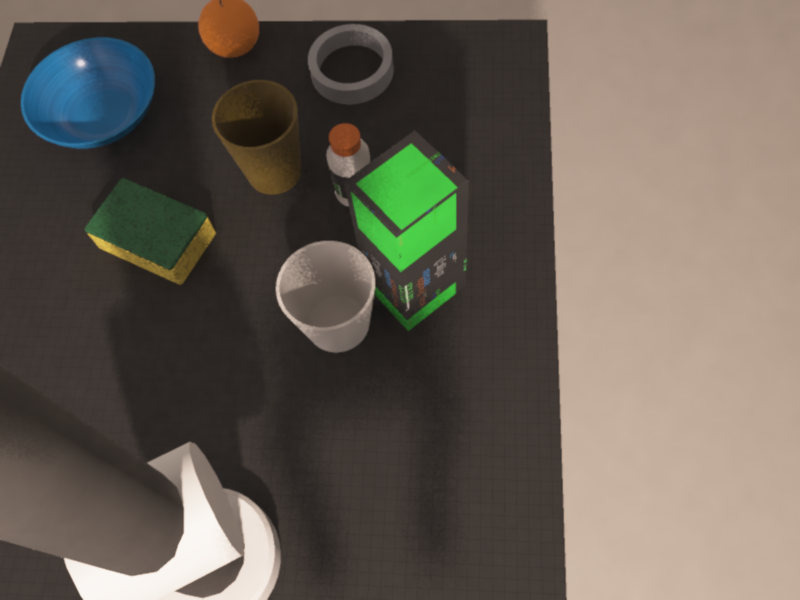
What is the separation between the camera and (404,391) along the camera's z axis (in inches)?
30.58

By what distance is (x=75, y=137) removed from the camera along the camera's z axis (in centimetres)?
91.7

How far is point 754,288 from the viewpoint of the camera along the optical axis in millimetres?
1648

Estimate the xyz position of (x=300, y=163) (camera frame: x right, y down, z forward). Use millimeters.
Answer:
(-106, -145, 871)

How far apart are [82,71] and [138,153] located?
0.129 meters

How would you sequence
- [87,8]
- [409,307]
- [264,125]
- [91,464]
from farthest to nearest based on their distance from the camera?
[87,8] > [264,125] > [409,307] > [91,464]

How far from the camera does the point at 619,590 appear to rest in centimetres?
142.5

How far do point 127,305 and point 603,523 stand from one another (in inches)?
39.00

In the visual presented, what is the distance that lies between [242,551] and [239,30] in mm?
589

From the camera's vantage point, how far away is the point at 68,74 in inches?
36.98

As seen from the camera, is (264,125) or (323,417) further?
(264,125)

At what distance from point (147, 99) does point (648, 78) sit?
132.0cm

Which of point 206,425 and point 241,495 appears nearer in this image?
point 241,495

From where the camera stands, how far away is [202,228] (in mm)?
830

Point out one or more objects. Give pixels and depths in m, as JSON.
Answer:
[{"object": "box", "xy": [411, 226], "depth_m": 0.636}]

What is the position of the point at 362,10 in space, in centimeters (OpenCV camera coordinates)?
(-9.2, -71.4, 202.1)

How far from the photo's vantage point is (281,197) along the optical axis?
0.876 meters

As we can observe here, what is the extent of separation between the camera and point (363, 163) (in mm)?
807
